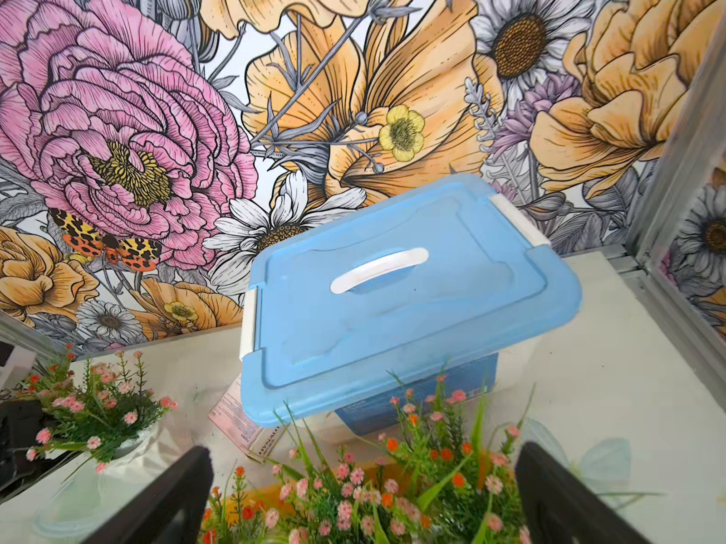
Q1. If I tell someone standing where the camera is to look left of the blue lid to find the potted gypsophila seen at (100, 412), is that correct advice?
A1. yes

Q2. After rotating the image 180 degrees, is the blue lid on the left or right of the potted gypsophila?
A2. left

